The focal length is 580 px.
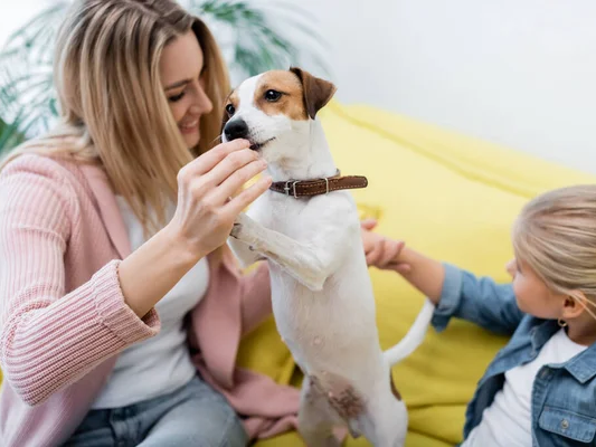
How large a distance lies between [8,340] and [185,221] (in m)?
0.30

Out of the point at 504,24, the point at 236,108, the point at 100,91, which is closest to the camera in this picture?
the point at 236,108

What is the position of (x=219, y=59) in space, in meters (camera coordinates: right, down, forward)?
(-0.13, -0.28, 1.00)

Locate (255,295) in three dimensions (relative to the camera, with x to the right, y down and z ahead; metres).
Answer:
(-0.08, 0.14, 1.13)

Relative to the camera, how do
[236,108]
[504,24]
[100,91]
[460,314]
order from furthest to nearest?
[504,24]
[460,314]
[100,91]
[236,108]

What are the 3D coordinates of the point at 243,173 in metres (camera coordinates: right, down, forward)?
(-0.06, -0.05, 0.60)

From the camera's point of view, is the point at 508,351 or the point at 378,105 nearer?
the point at 508,351

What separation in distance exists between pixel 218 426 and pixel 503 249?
2.07 ft

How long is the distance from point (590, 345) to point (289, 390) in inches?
22.4

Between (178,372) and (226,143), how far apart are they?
2.03 ft

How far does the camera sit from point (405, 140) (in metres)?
1.33

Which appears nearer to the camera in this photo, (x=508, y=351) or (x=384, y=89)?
(x=508, y=351)

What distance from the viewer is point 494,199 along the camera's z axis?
1.18 meters

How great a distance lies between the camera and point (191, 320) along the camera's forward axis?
113 cm

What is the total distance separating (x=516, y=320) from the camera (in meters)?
1.07

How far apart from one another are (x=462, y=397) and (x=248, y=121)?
74 cm

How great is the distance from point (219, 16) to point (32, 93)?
0.60 metres

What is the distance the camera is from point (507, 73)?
1.40 metres

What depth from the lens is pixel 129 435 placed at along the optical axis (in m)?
1.01

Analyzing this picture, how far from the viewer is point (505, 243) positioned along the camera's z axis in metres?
1.14

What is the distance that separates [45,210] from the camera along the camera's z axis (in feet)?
2.86

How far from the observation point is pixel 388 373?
0.86 metres

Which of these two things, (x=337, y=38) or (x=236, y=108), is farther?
(x=337, y=38)
